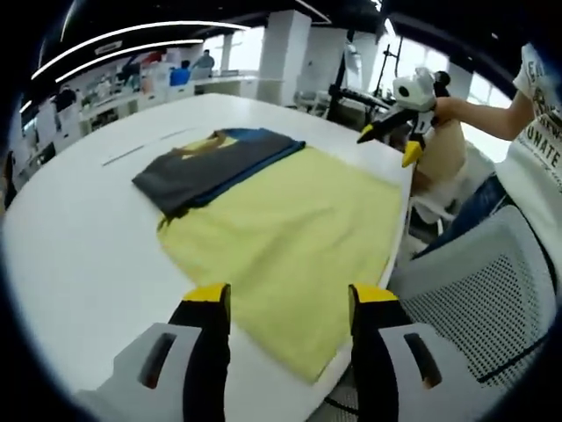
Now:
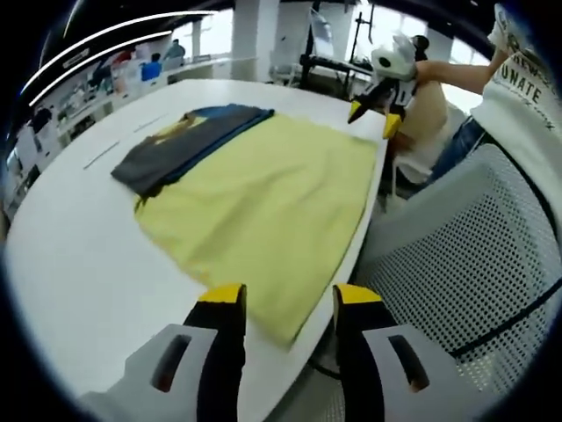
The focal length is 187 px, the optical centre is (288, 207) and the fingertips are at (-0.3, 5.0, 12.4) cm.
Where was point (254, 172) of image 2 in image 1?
[286, 209]
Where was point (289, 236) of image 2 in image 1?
[319, 280]
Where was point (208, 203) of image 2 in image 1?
[238, 236]
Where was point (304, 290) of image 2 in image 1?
[329, 333]
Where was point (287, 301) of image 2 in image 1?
[313, 343]
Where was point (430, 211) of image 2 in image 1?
[451, 265]
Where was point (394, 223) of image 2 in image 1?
[415, 273]
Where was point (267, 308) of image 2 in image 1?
[296, 349]
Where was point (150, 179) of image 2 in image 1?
[178, 199]
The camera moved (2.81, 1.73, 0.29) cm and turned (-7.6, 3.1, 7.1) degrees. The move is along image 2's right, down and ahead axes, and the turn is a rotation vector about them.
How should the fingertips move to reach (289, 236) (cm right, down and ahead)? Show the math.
Match in image 1: (319, 280)
Lens distortion: too large to triangulate
Depth by eye ≈ 18.3 cm
Right of the camera = (x - centre x) × depth / focal length = (289 - 288) × 18.3 / 187 = 0.1 cm
Down from the camera = (y - centre y) × depth / focal length = (236 - 207) × 18.3 / 187 = 2.8 cm
Offset = (right, down, depth) - fingertips = (0.1, 2.8, 18.3) - (-0.3, 5.0, 12.4) = (0.4, -2.2, 5.9) cm
Between the fingers? no
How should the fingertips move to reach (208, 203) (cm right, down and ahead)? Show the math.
Match in image 1: (238, 236)
Lens distortion: too large to triangulate
Depth by eye ≈ 19.8 cm
Right of the camera ≈ -9.1 cm
Down from the camera ≈ -0.5 cm
Offset = (right, down, depth) - fingertips = (-9.1, -0.5, 19.8) - (-0.3, 5.0, 12.4) = (-8.8, -5.5, 7.4) cm
Between the fingers? no
